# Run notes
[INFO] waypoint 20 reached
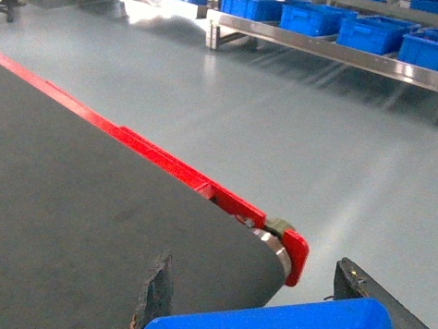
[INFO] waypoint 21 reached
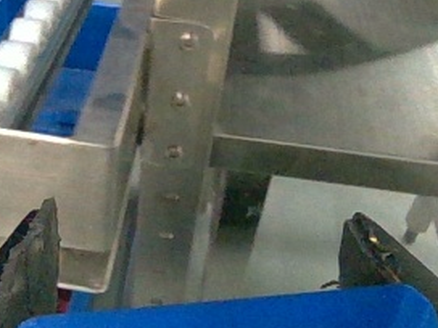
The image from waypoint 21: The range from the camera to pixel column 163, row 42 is 40.4 cm.
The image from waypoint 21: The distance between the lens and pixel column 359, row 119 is 54.3 cm.
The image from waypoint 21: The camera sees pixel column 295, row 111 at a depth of 54.0 cm.
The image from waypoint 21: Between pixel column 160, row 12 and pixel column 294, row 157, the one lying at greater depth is pixel column 294, row 157.
